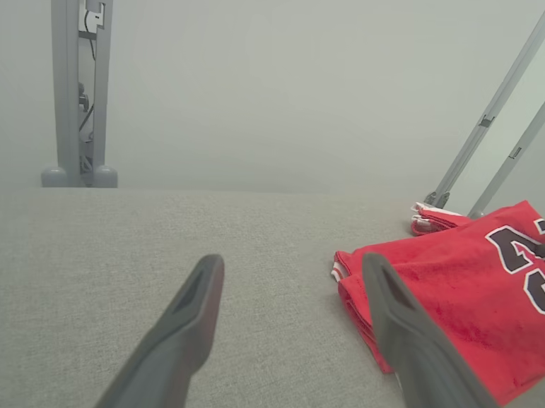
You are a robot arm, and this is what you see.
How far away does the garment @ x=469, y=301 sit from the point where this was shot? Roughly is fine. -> ~28cm.
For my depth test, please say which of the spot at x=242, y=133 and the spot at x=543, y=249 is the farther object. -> The spot at x=242, y=133.
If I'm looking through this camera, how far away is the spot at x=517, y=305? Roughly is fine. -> ~28cm.
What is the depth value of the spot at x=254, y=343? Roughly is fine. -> ~25cm.
